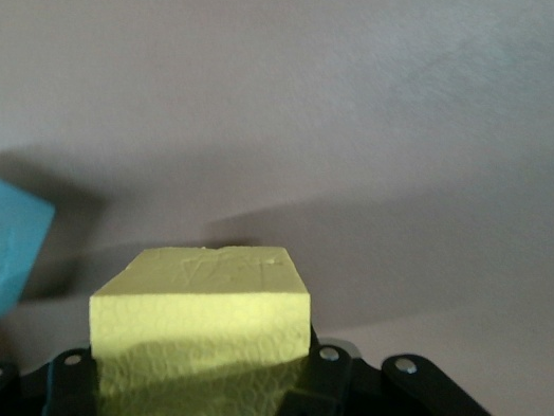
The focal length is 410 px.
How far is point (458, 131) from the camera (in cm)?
20.1
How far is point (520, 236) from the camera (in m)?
0.20
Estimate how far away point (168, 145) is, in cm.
20.8
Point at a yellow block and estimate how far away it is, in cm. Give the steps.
Pixel: (200, 330)
Opposite edges: (91, 331), (309, 331)
Apparent size = 309 − 91 = 218 px
True size ≈ 5.7 cm
Depth = focal length × true size ÷ apparent size = 410 × 5.7 ÷ 218 = 10.7 cm
